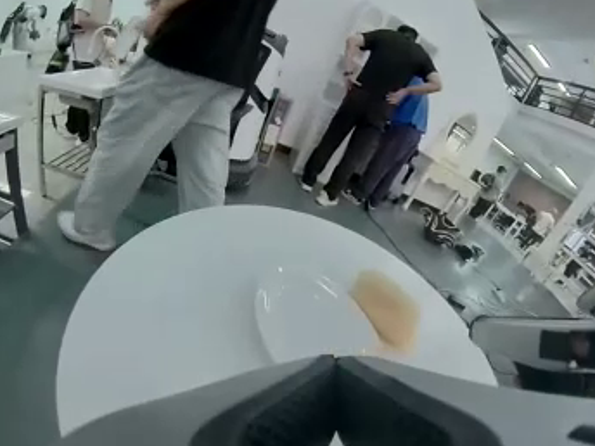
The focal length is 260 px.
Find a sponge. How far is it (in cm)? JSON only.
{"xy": [386, 310], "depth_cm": 29.8}
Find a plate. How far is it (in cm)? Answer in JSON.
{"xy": [303, 310], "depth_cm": 29.2}
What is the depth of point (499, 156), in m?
5.120
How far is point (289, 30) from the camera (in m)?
2.196
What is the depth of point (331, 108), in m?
2.213
